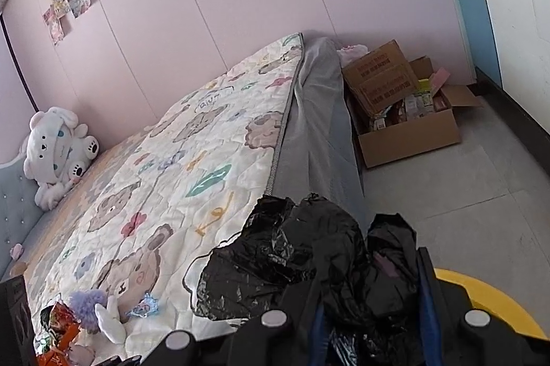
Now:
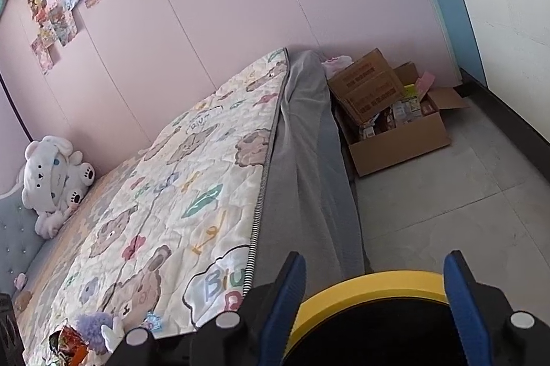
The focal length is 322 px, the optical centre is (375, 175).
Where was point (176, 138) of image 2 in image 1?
[184, 116]
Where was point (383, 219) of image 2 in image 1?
[388, 212]
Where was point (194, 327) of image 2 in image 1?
[193, 312]
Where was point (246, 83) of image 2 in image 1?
[259, 66]
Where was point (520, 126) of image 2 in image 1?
[533, 129]
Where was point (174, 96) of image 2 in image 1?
[185, 74]
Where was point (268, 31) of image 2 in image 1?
[284, 14]
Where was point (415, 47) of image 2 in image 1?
[432, 42]
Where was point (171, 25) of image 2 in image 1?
[186, 3]
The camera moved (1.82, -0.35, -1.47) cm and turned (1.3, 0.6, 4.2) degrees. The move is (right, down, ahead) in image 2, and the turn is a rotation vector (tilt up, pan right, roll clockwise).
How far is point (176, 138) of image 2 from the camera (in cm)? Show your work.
In image 1: (184, 116)
Lens distortion: too large to triangulate
Estimated depth ≈ 119.4 cm
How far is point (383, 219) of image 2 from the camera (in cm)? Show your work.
In image 1: (388, 212)
Lens distortion: small
With the camera's turn undone = (388, 212) rotated by (-1.3, -0.6, -4.2) degrees = (388, 218)
Shift in x = 388 − 383 = 5 px, too small to triangulate
Estimated depth ≈ 119.8 cm
